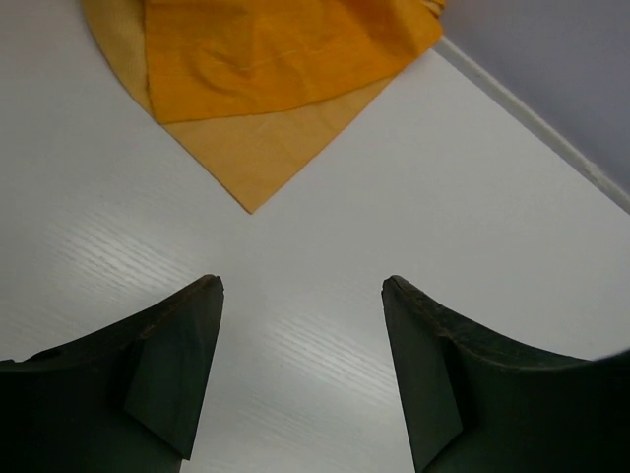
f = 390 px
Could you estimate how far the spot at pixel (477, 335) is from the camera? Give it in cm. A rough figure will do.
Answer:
9 cm
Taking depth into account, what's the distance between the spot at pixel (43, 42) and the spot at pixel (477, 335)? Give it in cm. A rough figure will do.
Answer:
33 cm
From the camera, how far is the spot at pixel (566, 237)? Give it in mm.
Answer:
453 mm
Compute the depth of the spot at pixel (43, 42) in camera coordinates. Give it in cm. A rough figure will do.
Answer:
27 cm
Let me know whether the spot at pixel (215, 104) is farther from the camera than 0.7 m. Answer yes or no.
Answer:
no
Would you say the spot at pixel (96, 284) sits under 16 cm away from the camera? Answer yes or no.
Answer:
no
